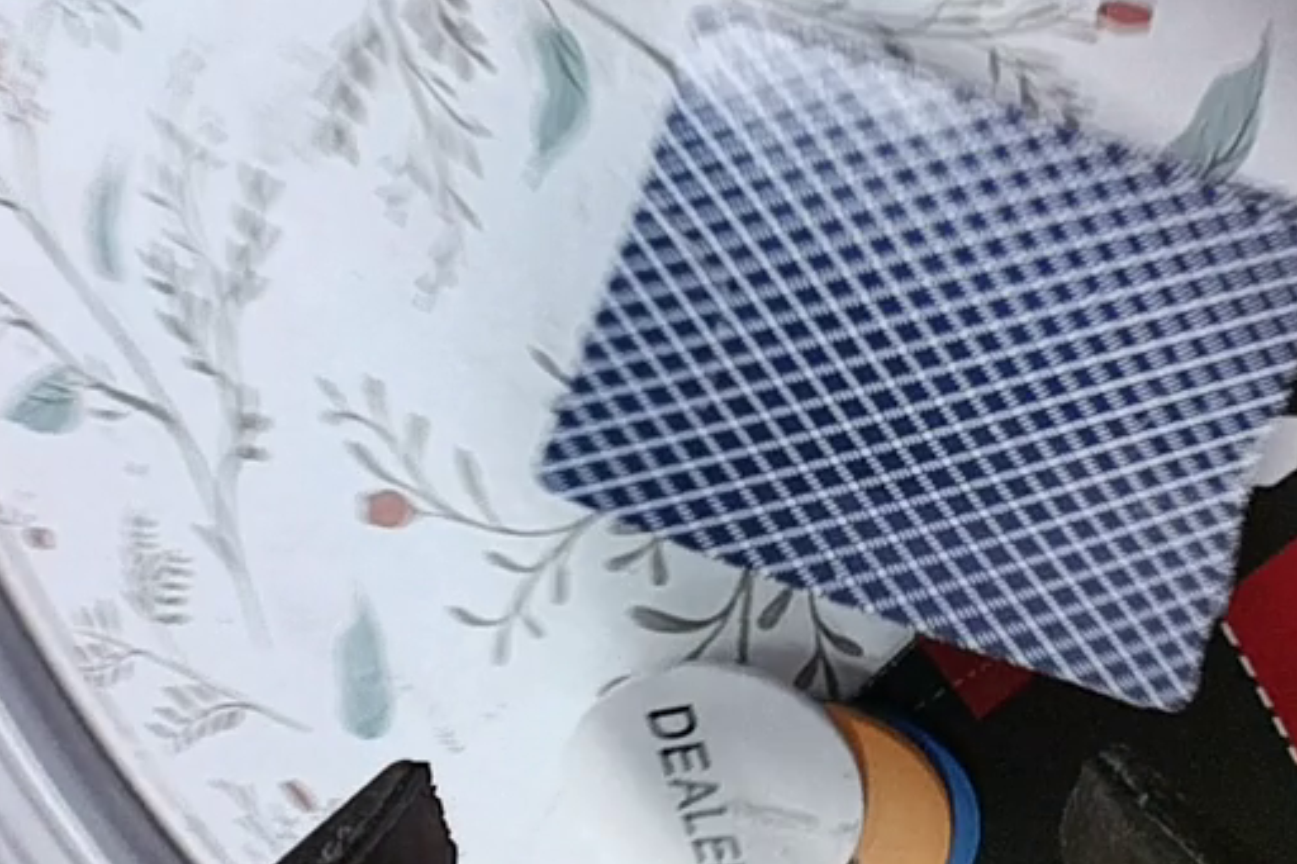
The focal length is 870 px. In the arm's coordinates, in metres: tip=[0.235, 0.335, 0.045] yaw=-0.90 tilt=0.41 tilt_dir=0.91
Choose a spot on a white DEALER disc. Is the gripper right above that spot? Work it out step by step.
White DEALER disc: pixel (710, 784)
Going straight down, the gripper lands at: (775, 715)
Error right in the image ≈ -0.011 m
Error up in the image ≈ -0.012 m
Image right, in the arm's axes = (cos(yaw), sin(yaw)) = (cos(-0.90), sin(-0.90)) = (0.622, -0.783)
Image up, in the arm's axes = (-sin(yaw), cos(yaw)) = (0.783, 0.622)
Move = error right × image right + error up × image up = -0.011 × (0.622, -0.783) + (-0.012) × (0.783, 0.622) = (-0.016, 0.001) m
Target = tip + move = (0.235, 0.335) + (-0.016, 0.001) = (0.219, 0.336) m
Length of the move = √((-0.016)² + 0.001²) = 0.016 m
Lined up (within 0.02 m)? 0.016 < 0.02, so yes
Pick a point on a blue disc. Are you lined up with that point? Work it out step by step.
Blue disc: pixel (963, 804)
Going straight down, the gripper lands at: (775, 715)
Error right in the image ≈ 0.029 m
Error up in the image ≈ -0.021 m
Image right, in the arm's axes = (cos(yaw), sin(yaw)) = (cos(-0.90), sin(-0.90)) = (0.622, -0.783)
Image up, in the arm's axes = (-sin(yaw), cos(yaw)) = (0.783, 0.622)
Move = error right × image right + error up × image up = 0.029 × (0.622, -0.783) + (-0.021) × (0.783, 0.622) = (0.002, -0.036) m
Target = tip + move = (0.235, 0.335) + (0.002, -0.036) = (0.237, 0.299) m
Length of the move = √(0.002² + (-0.036)²) = 0.036 m
Lined up (within 0.02 m)? 0.036 ≥ 0.02, so no
